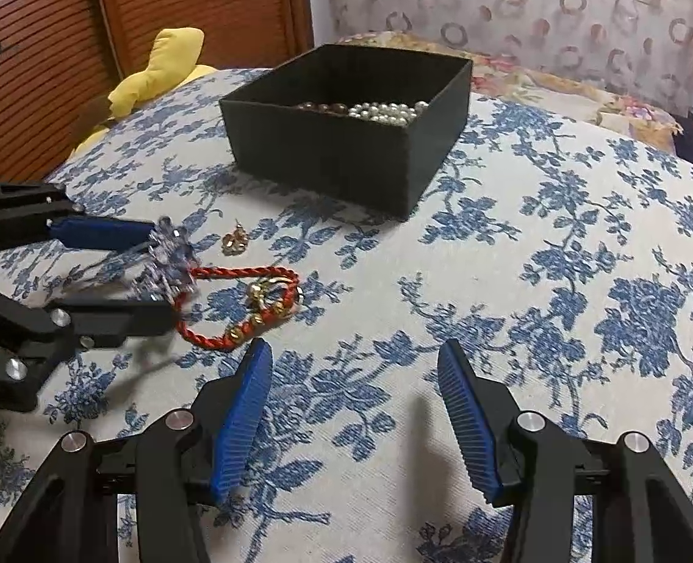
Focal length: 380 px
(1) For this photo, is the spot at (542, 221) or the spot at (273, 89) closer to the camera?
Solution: I'd say the spot at (542, 221).
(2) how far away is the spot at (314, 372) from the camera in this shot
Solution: 15.1 cm.
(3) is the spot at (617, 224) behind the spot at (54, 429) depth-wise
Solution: yes
